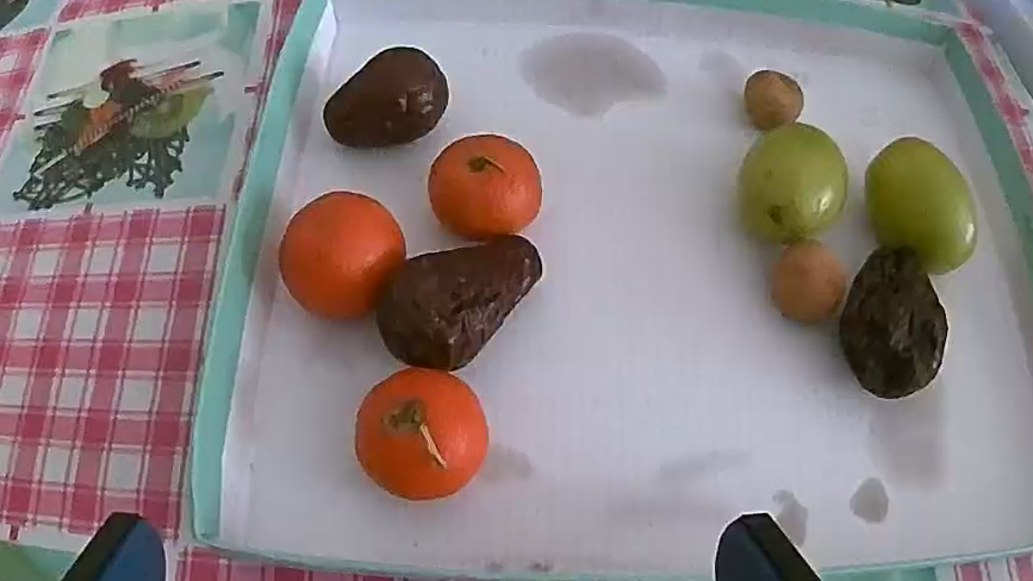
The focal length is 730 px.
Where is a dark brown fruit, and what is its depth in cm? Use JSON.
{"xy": [448, 300], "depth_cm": 20.5}
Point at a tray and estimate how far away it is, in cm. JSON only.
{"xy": [647, 392], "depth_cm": 21.9}
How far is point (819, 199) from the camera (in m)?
0.21
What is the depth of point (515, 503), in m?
0.21
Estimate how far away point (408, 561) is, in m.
0.20
